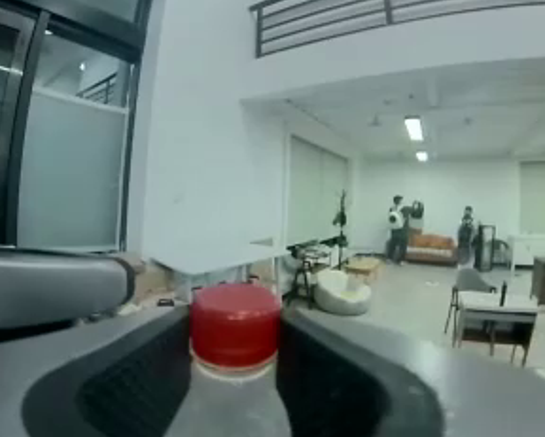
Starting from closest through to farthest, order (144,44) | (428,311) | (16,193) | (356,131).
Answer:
(16,193), (144,44), (428,311), (356,131)

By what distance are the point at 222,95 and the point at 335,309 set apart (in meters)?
3.15

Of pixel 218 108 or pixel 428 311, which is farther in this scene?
pixel 428 311

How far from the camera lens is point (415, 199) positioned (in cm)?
675.4

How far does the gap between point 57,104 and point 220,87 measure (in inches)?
65.10

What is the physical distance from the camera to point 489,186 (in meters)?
5.90

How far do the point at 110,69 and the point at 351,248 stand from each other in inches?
265.55

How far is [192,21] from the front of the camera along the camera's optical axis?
2.32 metres

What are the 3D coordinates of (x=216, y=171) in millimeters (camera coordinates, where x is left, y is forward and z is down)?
(583, 2898, -490)

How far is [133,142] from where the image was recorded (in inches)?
88.35

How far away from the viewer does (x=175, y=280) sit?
212.8cm

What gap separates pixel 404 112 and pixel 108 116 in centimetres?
388.8

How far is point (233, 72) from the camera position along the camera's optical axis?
9.666 feet

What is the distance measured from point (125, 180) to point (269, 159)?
200.8 cm

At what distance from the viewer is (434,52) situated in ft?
6.58

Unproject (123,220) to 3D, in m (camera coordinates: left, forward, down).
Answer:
(1.304, 2.315, 0.048)

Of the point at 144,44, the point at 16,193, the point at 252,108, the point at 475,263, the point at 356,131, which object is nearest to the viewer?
the point at 16,193

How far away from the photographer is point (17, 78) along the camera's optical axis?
1368 millimetres

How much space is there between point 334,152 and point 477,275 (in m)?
3.80

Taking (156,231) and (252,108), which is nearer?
(156,231)

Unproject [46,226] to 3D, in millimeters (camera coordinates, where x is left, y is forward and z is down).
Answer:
(1704, 1786, 118)

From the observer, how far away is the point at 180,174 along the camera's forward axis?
2.49 metres

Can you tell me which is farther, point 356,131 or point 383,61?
point 356,131
